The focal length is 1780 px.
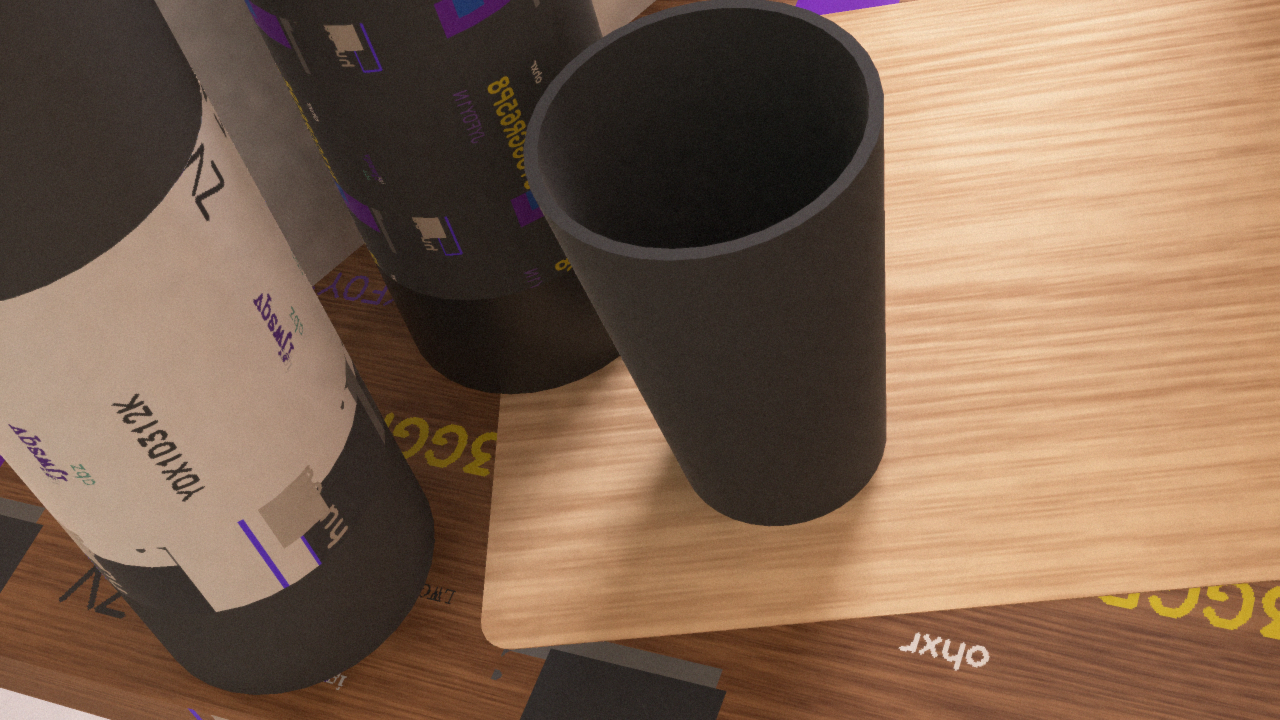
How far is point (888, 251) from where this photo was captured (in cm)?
48.3

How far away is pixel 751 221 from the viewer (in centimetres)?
43.0

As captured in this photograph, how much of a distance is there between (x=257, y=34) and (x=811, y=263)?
186 mm

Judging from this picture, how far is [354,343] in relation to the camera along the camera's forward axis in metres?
0.51

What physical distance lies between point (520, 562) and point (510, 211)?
88 millimetres

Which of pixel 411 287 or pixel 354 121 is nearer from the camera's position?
pixel 354 121

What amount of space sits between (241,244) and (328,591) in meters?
0.10

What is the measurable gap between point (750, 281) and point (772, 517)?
0.10m

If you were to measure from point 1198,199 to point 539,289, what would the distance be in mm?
177

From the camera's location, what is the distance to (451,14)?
38.1 cm

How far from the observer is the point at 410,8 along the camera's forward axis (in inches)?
14.82

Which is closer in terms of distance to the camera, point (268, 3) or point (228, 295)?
point (228, 295)

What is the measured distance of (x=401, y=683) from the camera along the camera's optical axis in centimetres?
43.1

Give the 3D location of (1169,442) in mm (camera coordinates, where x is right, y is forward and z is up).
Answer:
(127, 427, -20)

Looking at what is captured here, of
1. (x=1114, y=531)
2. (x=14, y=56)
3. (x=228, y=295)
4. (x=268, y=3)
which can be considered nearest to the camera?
(x=14, y=56)

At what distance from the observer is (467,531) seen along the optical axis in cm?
45.5

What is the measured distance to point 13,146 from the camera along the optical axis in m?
0.30

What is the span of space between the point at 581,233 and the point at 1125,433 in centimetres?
15.7

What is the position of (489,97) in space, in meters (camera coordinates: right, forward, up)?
(-0.034, 0.400, 0.059)

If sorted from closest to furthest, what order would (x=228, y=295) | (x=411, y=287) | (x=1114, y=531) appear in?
(x=228, y=295)
(x=1114, y=531)
(x=411, y=287)

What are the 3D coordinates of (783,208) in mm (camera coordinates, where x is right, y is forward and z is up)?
(34, 425, 36)

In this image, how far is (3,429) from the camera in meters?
0.36

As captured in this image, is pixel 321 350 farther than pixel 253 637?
No
